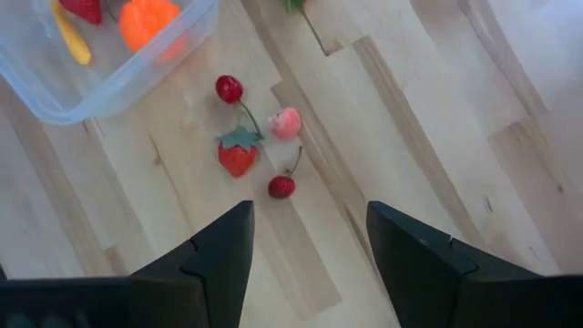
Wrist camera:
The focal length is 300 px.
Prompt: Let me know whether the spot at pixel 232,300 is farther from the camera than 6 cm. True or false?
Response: true

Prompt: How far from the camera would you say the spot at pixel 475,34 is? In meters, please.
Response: 0.257 m

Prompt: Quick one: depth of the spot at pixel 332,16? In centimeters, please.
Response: 26.6 cm

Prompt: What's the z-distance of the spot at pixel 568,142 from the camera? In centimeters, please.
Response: 25.0 cm

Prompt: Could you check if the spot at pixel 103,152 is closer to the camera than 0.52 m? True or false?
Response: true

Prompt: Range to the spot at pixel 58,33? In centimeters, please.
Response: 28.2 cm

